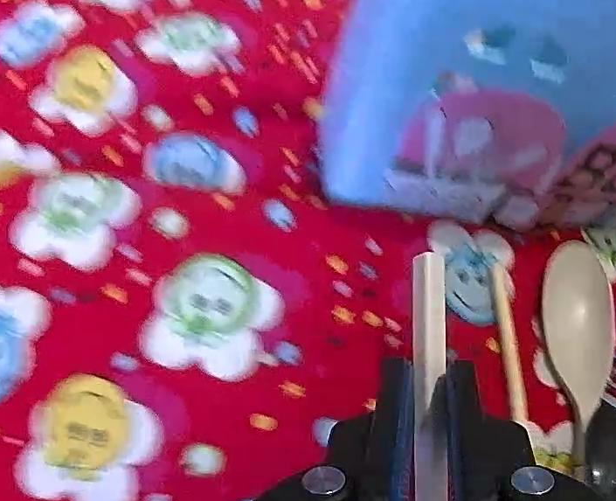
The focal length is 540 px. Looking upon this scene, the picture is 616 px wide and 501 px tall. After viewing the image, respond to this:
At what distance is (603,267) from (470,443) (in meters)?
0.14

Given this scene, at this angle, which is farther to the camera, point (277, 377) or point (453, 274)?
point (453, 274)

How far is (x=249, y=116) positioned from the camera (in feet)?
0.71

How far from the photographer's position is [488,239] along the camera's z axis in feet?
0.61

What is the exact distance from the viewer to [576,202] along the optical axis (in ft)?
0.60

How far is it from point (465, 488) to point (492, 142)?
0.11 meters

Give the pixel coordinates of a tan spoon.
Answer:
[577, 319]

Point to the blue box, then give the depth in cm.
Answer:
(560, 74), 13.0 cm

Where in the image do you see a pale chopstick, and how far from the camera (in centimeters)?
(429, 337), 12.1 centimeters

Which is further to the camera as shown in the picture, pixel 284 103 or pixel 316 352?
pixel 284 103

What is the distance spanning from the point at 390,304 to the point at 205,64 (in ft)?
0.40

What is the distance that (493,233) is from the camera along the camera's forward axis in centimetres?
18.8

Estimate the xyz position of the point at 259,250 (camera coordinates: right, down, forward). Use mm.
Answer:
(-15, 0, 171)

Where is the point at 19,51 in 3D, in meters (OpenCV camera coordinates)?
(-0.128, -0.081, 0.197)

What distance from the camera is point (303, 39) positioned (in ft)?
0.75

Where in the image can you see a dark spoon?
[612,455]

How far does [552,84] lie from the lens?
0.436 ft

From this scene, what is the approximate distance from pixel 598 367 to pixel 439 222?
0.07 metres

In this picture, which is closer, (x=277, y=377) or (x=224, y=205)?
(x=277, y=377)

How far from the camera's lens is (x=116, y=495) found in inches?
4.99

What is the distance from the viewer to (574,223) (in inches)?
7.68
